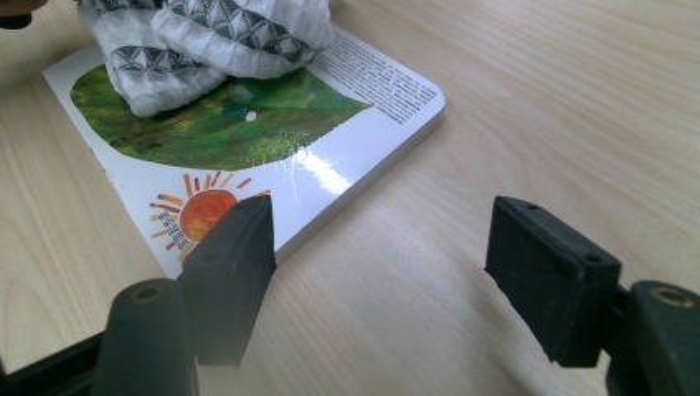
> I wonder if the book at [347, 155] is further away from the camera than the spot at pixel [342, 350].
Yes
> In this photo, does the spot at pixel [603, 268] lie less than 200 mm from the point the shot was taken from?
Yes
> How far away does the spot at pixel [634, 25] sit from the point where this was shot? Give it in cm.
Looks like 16.5 cm.
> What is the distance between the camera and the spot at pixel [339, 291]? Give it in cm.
Maybe 12.5 cm.
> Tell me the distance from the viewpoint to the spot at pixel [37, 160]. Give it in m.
Its depth is about 0.182 m.
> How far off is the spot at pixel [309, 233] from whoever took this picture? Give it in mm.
About 132 mm.
